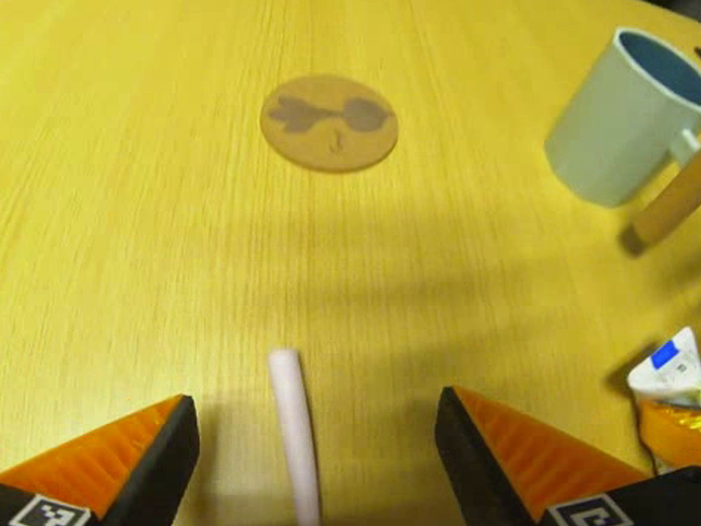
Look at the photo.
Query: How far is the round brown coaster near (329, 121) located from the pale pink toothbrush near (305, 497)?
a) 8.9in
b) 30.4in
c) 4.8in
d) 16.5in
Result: a
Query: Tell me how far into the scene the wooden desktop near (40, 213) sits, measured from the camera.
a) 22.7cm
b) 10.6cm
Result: a
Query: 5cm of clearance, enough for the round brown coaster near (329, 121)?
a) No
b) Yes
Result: a
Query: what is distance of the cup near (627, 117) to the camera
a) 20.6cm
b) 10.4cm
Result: a
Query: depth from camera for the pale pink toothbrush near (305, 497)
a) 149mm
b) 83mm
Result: a
